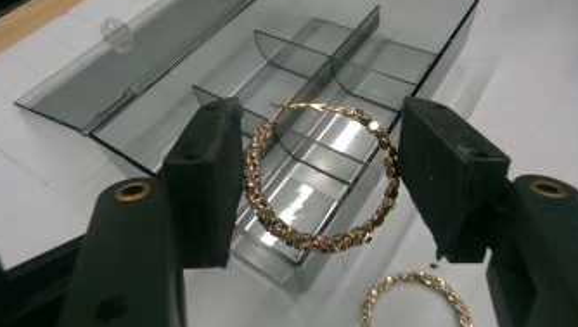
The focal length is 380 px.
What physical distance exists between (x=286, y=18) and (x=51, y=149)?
7.01 inches

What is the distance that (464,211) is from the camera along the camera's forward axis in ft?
0.25

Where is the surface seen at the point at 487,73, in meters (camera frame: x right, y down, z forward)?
(0.125, -0.057, 0.231)

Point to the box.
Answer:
[445, 32]

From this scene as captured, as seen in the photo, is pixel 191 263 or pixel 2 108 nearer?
pixel 191 263

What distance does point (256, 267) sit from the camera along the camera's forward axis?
0.18 metres

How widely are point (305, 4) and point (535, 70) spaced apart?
162 millimetres

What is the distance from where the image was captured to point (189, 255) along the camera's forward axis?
0.08 m

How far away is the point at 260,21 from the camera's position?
9.64 inches

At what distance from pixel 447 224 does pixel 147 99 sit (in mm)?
165

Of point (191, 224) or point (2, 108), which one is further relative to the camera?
point (2, 108)

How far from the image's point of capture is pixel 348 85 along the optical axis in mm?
232

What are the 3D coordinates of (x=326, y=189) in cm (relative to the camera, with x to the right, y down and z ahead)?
(1.9, 1.3, 19.6)

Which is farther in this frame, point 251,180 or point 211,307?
point 211,307

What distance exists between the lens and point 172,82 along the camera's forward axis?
20.5 cm

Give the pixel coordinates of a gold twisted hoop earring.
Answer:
[315, 243]

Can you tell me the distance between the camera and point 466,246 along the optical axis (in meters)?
0.08

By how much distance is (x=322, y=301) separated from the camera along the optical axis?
0.16 metres

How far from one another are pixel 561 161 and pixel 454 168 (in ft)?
0.50
